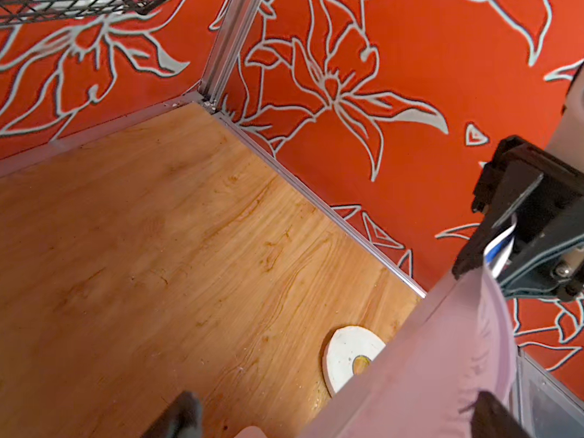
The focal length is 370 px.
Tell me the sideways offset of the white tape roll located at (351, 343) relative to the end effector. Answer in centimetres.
1.5 centimetres to the right
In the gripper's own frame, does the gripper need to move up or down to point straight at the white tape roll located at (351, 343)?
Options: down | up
down
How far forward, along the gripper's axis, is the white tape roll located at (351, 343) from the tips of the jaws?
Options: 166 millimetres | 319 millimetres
319 millimetres
